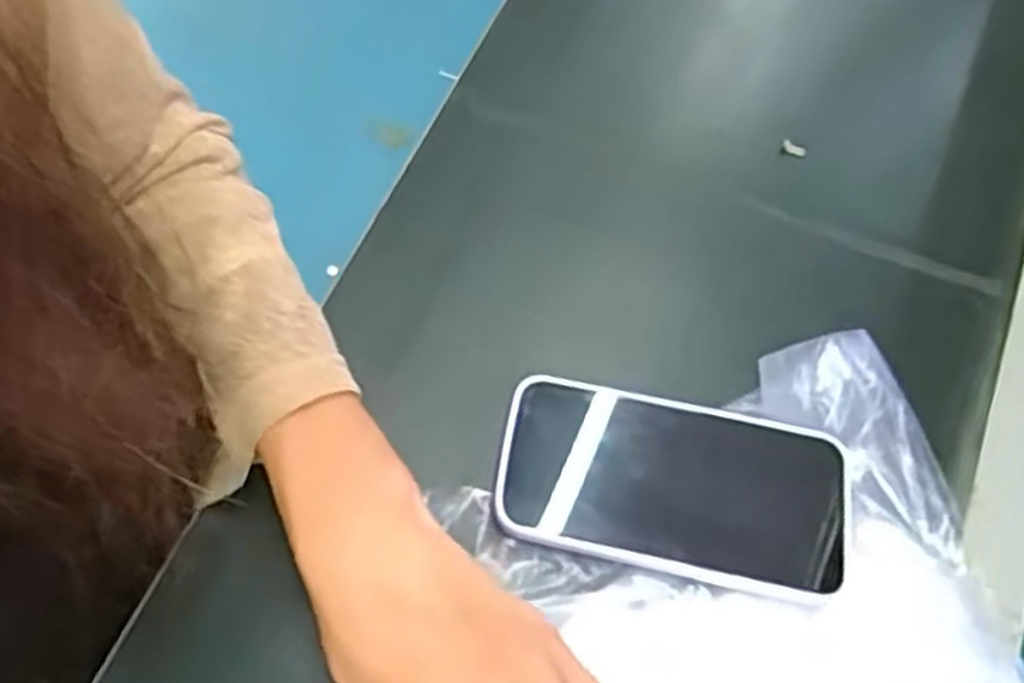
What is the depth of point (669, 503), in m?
0.403
